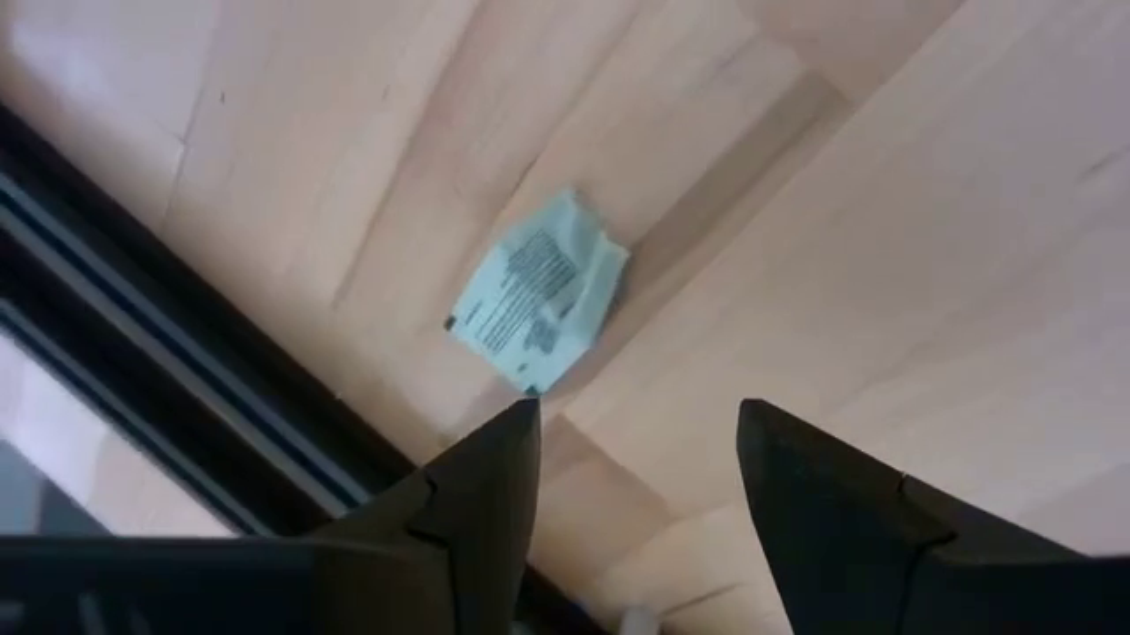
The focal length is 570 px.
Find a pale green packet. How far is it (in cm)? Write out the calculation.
Pixel: (532, 307)
Edges: (496, 245), (594, 343)
Size in pixels = sqrt((594 - 496)**2 + (343 - 245)**2) = 139 px
True size ~ 3.5 cm
Distance = focal length * true size / size in pixels = 570 * 3.5 / 139 = 14.4 cm
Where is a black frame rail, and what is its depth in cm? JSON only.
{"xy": [112, 311], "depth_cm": 18.4}
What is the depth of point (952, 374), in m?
0.127
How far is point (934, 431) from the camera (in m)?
0.133
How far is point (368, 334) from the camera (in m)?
0.177
